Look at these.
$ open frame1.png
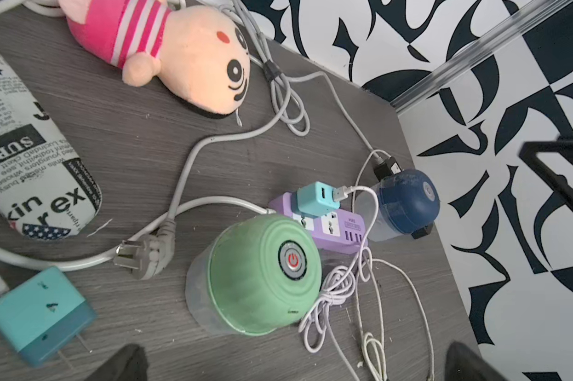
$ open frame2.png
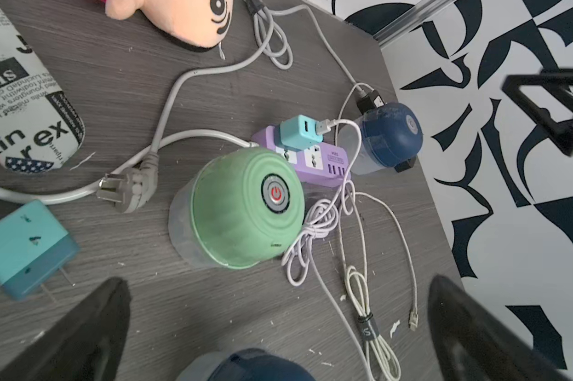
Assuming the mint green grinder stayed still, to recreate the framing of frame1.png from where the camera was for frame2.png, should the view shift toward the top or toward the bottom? Toward the top
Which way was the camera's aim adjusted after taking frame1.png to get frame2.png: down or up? Down
